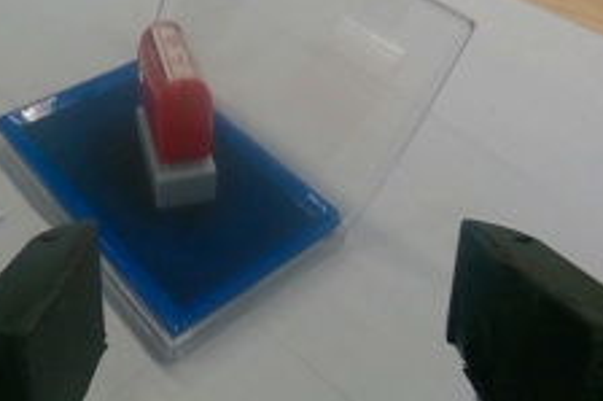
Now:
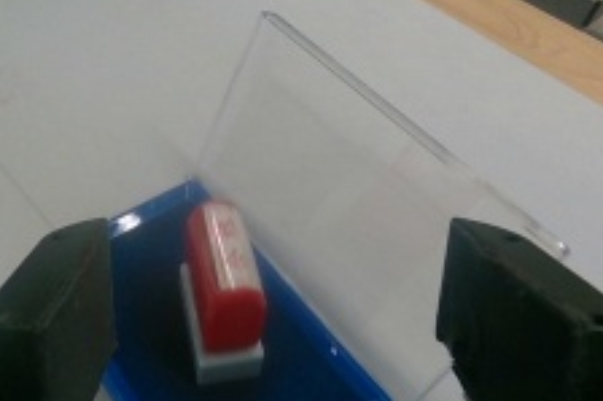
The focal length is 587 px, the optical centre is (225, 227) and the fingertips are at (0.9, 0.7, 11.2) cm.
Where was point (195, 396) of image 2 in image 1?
[156, 223]
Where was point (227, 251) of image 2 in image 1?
[173, 55]
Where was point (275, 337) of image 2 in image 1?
[227, 164]
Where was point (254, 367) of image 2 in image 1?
[209, 186]
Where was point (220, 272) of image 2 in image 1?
[168, 70]
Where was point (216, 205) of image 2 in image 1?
[163, 27]
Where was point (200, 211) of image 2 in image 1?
[148, 31]
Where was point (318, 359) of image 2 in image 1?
[269, 183]
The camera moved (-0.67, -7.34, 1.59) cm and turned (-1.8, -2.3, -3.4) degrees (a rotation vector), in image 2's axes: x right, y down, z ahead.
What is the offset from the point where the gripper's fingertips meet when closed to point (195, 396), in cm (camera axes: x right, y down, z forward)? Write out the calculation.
Same point in image 1: (156, 223)
Lens distortion: small
With the camera's turn undone = (156, 223) rotated by (1.8, 2.3, 3.4) degrees = (181, 201)
Disparity in y = 201 − 396 = -195 px
Pixels from centre = 201 − 227 = -26 px
Depth = (focal length × move down − pixels from centre × move ahead) / disparity = (587 × (-7.34) − (-26) × 1.59) / (-195) = (-4308.58 − (-41.34)) / (-195) = -4267.24 / (-195) = 21.9 cm
Right of the camera = (x − centre x) × depth / focal length = (195 − 225) × 21.9 / 587 = -1.1 cm
Down from the camera = (y − centre y) × depth / focal length = (396 − 227) × 21.9 / 587 = 6.3 cm
Offset = (right, down, depth) − fingertips = (-1.1, 6.3, 21.9) − (0.9, 0.7, 11.2) = (-2.0, 5.6, 10.7) cm
Would closing now pinch that exact spot? no
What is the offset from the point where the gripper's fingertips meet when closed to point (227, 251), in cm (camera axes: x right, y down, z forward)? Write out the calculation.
Same point in image 1: (173, 55)
Lens distortion: small
With the camera's turn undone = (173, 55) rotated by (1.8, 2.3, 3.4) degrees = (207, 33)
Disparity in y = 33 − 251 = -218 px
Pixels from centre = 33 − 227 = -194 px
Depth = (focal length × move down − pixels from centre × move ahead) / disparity = (587 × (-7.34) − (-194) × 1.59) / (-218) = (-4308.58 − (-308.46)) / (-218) = -4000.12 / (-218) = 18.3 cm
Right of the camera = (x − centre x) × depth / focal length = (227 − 225) × 18.3 / 587 = 0.1 cm
Down from the camera = (y − centre y) × depth / focal length = (251 − 227) × 18.3 / 587 = 0.7 cm
Offset = (right, down, depth) − fingertips = (0.1, 0.7, 18.3) − (0.9, 0.7, 11.2) = (-0.8, 0.0, 7.1) cm
Would closing now pinch that exact spot? no
